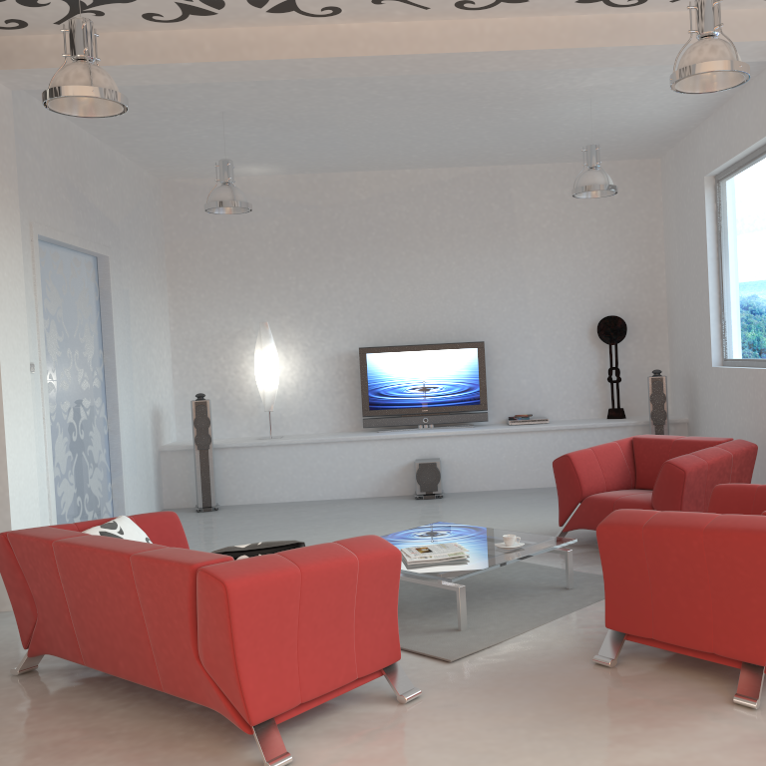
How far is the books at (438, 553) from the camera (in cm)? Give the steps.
Endpoints: (402, 557), (466, 549)
Real span ≈ 37.1 cm
Span in pixels = √((466 - 402)² + (557 - 549)²) = 64 px
Focal length ≈ 880 px
Distance = focal length × real span / span in pixels = 880 × 37.1 / 64 = 510.1 cm
